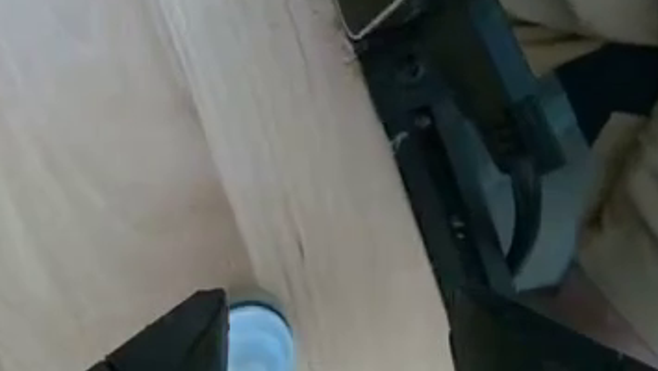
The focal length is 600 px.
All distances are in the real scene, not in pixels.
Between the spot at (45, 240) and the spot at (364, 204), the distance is three inches.
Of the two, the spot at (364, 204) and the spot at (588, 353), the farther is the spot at (364, 204).
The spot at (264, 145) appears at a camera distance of six inches.
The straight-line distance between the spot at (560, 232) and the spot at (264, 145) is three inches.
